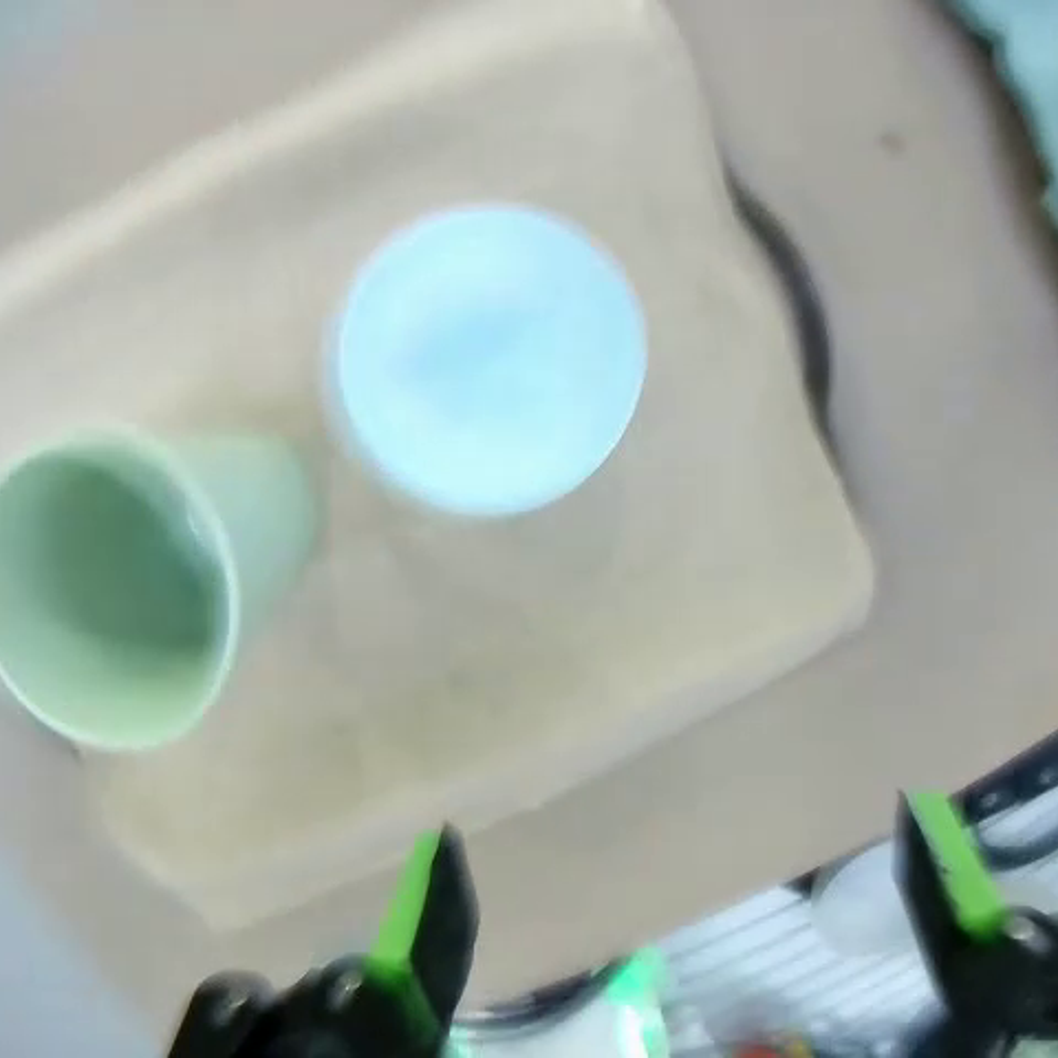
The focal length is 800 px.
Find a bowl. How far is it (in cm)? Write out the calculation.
Position in the image: (490, 358)
Edges: (331, 361), (644, 361)
Span in pixels = 644 - 331 = 313 px
True span ≈ 11.6 cm
Depth = focal length · true span / span in pixels = 800 · 11.6 / 313 = 29.6 cm
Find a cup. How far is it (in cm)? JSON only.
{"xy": [98, 585], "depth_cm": 23.2}
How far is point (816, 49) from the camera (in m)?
0.331
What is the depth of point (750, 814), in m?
0.412
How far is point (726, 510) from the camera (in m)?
0.355
